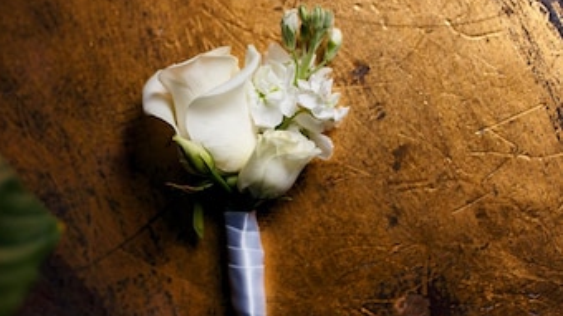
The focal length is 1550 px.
dist the small white blossom at pixel x=275, y=162 to the spot at x=86, y=257 - 0.074 m
the spot at x=471, y=95 observed depth - 0.511 m
the boutonniere at pixel x=252, y=134 depth - 0.506 m
depth reading for the spot at x=118, y=78 - 0.520 m
depth of the white rose at pixel x=207, y=103 - 0.495 m
